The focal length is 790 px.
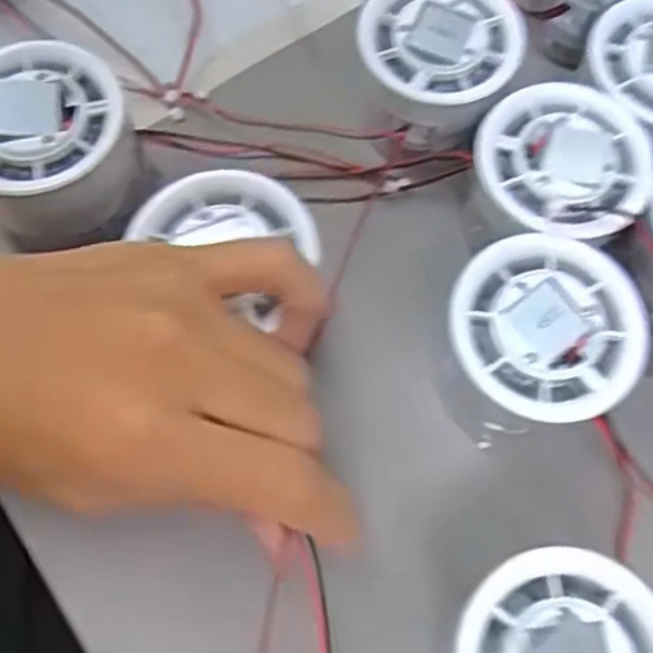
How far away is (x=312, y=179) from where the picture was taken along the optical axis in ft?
0.996

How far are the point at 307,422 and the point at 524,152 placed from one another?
11.7cm

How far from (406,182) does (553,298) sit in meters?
0.088

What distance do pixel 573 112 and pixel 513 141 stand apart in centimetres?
2.4

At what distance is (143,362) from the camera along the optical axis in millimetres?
194

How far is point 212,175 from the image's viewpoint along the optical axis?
24.9 centimetres

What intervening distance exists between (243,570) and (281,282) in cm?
9.2

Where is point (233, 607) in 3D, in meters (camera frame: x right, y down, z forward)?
(-0.027, 0.083, 0.253)

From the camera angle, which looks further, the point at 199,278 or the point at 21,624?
the point at 21,624

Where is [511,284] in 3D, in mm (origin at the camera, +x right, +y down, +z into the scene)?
(56, -13, 239)

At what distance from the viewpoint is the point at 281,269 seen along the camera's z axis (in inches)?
8.46

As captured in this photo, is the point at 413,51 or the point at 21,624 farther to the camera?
the point at 21,624

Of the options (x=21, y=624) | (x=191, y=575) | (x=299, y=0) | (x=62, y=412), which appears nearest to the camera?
(x=62, y=412)

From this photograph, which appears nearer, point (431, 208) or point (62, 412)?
point (62, 412)

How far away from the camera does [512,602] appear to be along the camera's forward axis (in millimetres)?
215

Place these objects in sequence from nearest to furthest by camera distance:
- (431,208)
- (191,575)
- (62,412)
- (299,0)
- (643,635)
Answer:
(62,412), (643,635), (191,575), (431,208), (299,0)

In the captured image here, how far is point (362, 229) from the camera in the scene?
0.989 feet

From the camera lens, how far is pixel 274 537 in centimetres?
21.8

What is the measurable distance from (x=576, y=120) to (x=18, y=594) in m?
0.361

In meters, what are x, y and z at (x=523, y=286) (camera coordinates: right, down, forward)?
(0.060, -0.012, 0.239)

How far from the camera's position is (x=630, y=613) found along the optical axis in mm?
213

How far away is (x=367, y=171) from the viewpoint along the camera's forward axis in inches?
11.89

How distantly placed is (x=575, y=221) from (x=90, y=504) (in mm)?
165
